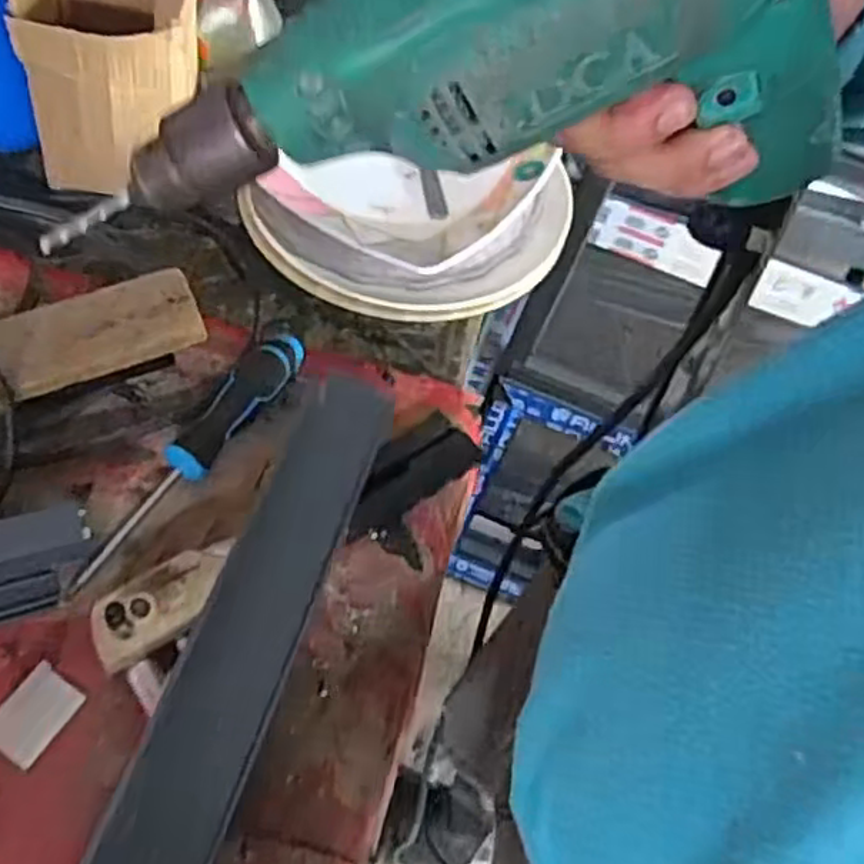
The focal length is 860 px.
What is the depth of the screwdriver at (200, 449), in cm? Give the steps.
Edges: (297, 337), (69, 591)
Actual size parallel to the image plane ≈ 20.6 cm
Apparent size = √((297 − 69)² + (591 − 337)²) = 341 px
Depth = focal length × actual size / apparent size = 860 × 20.6 / 341 = 52.0 cm
